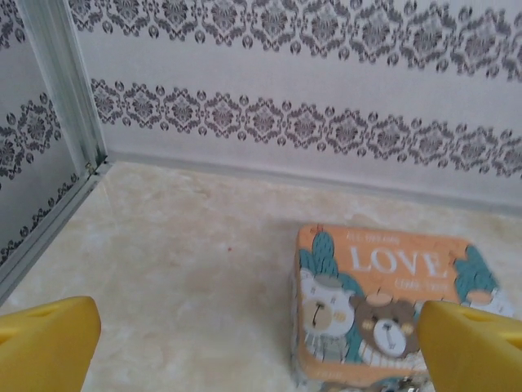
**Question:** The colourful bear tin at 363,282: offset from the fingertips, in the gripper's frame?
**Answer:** 8.8 cm to the right, 10.8 cm down and 14.1 cm forward

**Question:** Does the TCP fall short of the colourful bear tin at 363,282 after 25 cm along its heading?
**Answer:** no

